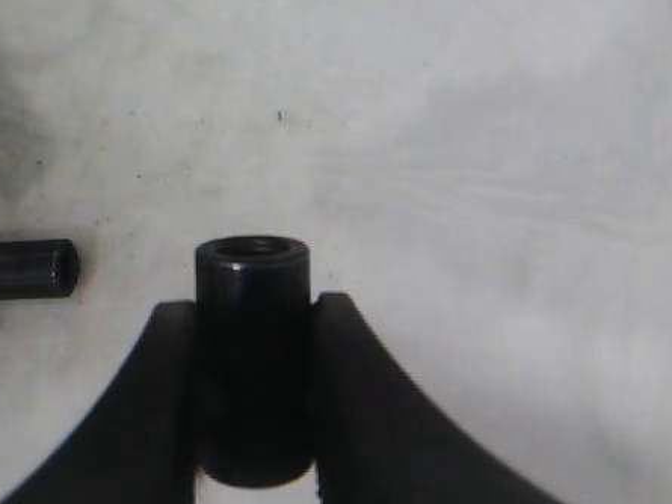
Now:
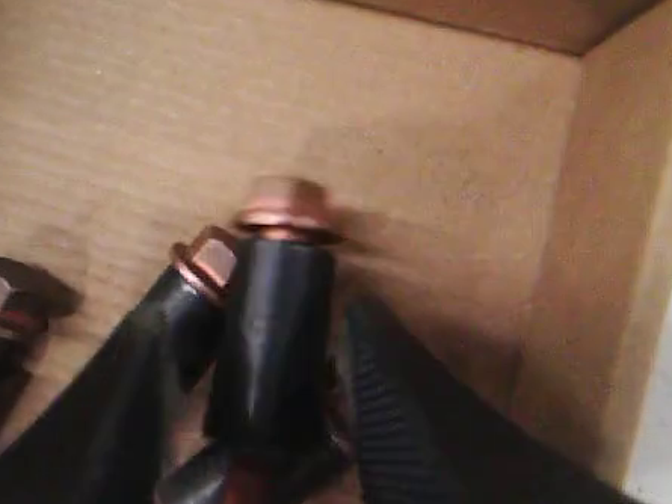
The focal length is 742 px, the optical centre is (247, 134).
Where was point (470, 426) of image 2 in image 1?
on the gripper
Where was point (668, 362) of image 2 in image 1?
out of view
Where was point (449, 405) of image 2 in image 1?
on the gripper
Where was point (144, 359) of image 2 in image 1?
on the gripper
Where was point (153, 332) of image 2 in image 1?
on the gripper
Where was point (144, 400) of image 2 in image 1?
on the gripper
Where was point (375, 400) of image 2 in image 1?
on the gripper
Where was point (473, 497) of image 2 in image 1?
on the gripper
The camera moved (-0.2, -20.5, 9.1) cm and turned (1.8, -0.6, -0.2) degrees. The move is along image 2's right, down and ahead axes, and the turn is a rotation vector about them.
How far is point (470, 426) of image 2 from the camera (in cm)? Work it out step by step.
In image 1: it moves with the camera, so can't triangulate
Depth ≈ 8.0 cm
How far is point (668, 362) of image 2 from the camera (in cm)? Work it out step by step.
In image 1: out of view, so can't triangulate
Depth ≈ 14.0 cm
